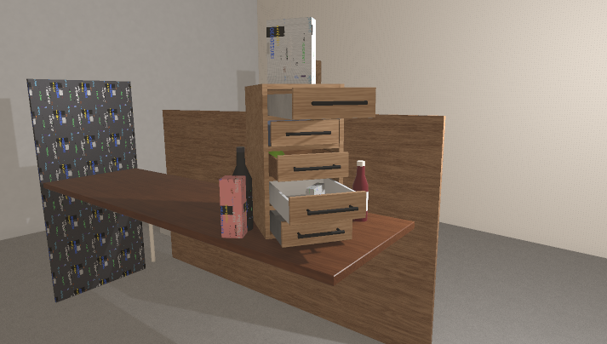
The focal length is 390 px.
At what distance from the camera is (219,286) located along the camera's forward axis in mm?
2544

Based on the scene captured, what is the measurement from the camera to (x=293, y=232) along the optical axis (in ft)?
3.951

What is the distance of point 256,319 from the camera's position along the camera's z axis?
2170mm

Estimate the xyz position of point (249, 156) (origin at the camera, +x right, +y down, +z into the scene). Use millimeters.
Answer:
(-214, -62, 1524)

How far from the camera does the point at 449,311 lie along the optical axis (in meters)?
2.273

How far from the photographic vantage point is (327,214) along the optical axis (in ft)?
3.704

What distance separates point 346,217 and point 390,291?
927 millimetres

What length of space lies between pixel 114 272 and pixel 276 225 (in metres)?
1.870

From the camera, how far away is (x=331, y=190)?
4.559 ft

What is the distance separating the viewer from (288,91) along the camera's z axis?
1575mm

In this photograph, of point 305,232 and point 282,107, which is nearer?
point 282,107

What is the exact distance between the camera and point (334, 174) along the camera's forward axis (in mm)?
1254

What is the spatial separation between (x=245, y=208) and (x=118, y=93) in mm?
1645

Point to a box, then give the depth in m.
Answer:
[291, 51], 1.330 m

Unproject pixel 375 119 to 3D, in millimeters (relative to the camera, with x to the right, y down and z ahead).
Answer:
(330, -242, 1813)

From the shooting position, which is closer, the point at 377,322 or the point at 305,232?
the point at 305,232

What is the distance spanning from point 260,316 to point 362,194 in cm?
135.5

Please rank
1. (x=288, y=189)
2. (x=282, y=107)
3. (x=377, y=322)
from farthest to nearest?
(x=377, y=322), (x=288, y=189), (x=282, y=107)
